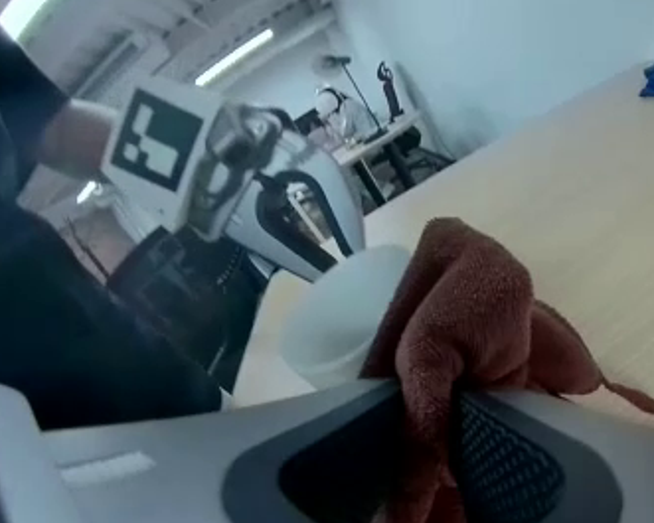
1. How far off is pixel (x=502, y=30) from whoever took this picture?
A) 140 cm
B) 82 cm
B
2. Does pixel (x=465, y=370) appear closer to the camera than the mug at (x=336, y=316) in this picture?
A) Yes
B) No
A
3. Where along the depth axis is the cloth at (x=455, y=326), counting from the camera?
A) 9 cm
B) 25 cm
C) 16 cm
A
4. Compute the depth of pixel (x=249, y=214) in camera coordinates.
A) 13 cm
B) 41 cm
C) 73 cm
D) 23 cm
D
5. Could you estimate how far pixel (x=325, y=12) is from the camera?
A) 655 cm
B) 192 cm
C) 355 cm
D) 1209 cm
C
